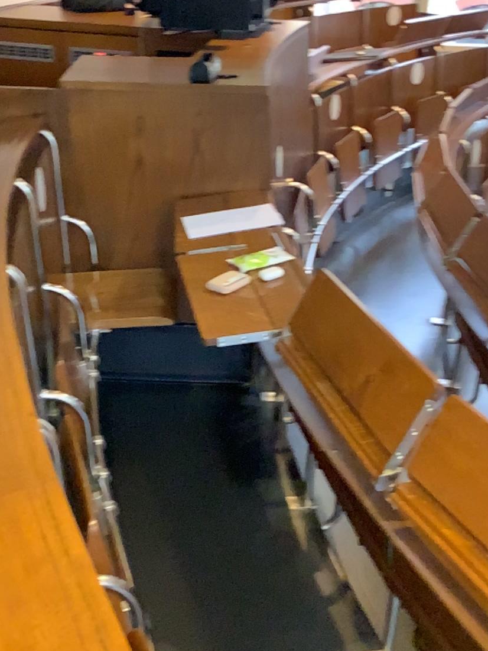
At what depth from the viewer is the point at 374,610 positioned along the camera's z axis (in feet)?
8.56

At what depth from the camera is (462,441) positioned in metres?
1.58

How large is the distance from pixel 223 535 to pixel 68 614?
1.80 metres

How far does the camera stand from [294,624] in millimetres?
2423

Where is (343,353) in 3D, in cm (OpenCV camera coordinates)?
(21, 6, 198)

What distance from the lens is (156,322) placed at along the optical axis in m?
3.25

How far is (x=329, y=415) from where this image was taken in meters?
1.99

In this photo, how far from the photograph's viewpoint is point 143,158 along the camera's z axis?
3.25 metres

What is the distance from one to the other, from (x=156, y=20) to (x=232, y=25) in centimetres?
40

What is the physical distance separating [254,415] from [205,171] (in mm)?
873

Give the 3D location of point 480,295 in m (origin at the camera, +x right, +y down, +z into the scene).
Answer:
(0.79, -0.10, 3.21)

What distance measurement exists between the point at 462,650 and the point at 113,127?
6.83 ft

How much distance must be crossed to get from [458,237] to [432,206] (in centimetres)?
25

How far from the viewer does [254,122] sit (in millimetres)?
3191

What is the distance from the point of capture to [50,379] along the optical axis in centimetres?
240

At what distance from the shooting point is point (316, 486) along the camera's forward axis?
2.95 meters

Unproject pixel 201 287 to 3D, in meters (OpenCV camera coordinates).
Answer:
(-0.11, -0.10, 2.50)
